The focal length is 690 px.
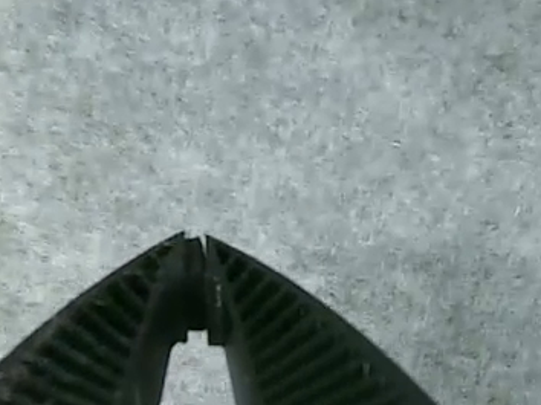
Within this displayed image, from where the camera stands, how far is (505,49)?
0.19 m

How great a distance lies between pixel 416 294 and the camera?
0.733 ft

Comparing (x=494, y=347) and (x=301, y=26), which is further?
(x=494, y=347)

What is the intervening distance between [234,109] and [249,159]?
16 mm

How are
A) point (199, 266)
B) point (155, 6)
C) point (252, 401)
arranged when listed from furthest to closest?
point (155, 6) → point (199, 266) → point (252, 401)

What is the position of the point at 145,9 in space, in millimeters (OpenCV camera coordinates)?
(-35, -54, 191)

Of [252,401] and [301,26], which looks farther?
[301,26]

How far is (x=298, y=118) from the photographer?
0.20 m

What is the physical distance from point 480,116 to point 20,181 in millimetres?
140

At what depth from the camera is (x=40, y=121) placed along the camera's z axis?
20.7cm

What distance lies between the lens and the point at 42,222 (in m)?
0.22

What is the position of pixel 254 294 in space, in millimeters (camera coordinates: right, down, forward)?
(-3, 15, 115)

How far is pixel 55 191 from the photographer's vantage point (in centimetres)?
21.6

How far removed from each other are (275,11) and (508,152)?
78 millimetres

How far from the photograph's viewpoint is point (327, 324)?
0.11 metres

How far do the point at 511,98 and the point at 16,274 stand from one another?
16.4 cm

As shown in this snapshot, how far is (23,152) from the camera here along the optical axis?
0.694 feet

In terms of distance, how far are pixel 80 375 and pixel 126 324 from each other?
1.3 centimetres

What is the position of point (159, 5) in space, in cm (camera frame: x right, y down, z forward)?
(-3.1, -5.5, 19.0)

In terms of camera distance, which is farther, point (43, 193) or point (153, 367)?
point (43, 193)

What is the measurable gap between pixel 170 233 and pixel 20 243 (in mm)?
50

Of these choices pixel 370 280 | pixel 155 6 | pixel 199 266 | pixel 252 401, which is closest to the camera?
pixel 252 401

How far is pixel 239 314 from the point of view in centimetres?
11.1
